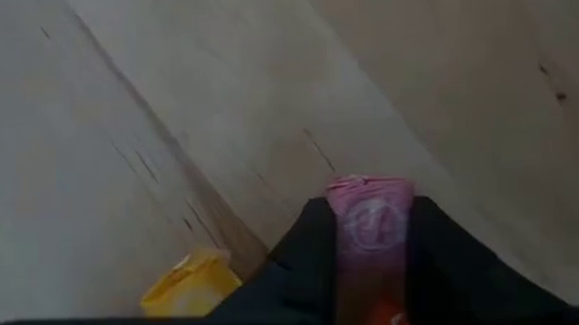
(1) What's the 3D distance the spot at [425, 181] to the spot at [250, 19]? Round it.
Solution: about 6 cm
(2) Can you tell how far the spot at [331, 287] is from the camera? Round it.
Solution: about 7 cm
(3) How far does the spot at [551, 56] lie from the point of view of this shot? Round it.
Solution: about 10 cm
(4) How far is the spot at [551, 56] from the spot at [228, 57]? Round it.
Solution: about 8 cm
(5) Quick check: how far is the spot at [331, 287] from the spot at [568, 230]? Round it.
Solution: about 7 cm
